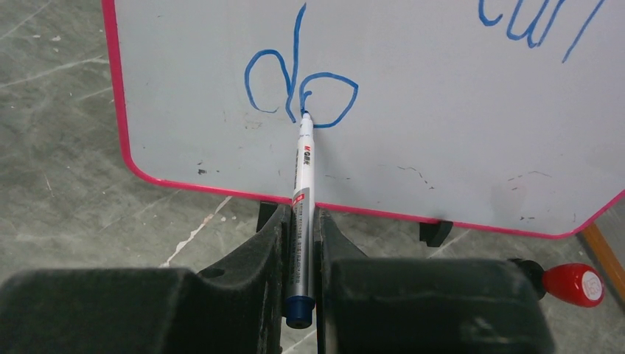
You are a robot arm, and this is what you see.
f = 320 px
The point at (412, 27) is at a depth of 7.1 inches.
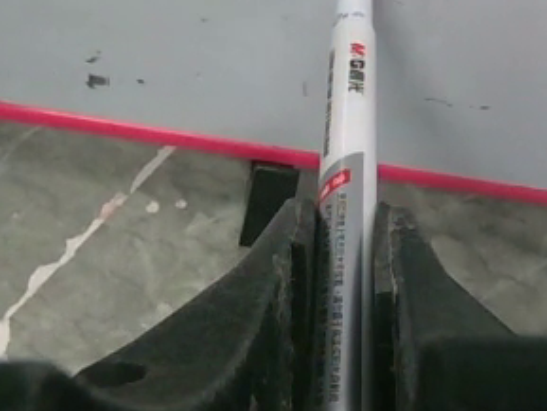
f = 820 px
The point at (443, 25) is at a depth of 8.4 inches.
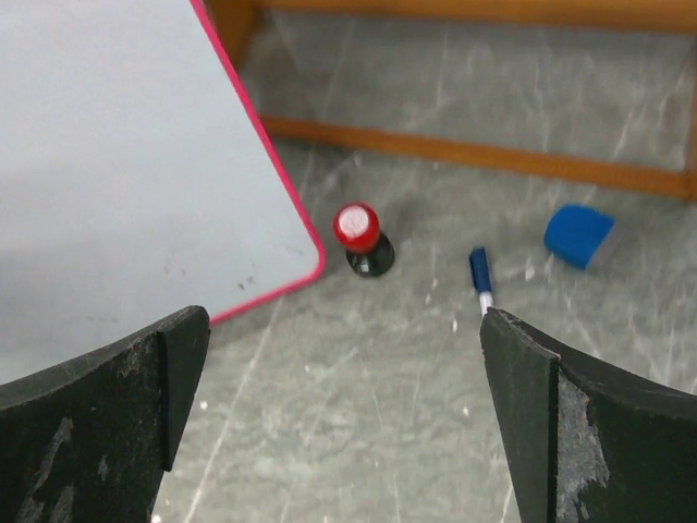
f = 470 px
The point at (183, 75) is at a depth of 12.6 inches.
